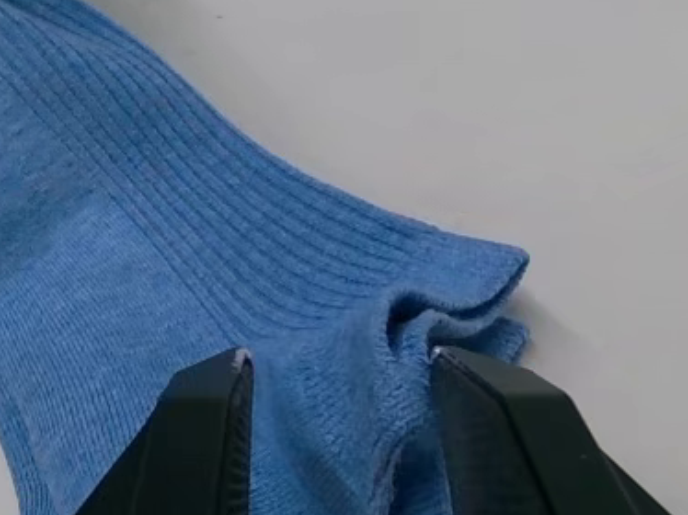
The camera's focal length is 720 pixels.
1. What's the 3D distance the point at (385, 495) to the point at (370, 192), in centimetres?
8.7
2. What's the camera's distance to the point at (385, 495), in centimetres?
10.2
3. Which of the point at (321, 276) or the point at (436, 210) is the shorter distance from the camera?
point at (321, 276)
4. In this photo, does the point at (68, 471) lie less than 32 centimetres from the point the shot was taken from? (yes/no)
yes
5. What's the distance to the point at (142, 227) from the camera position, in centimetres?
15.9
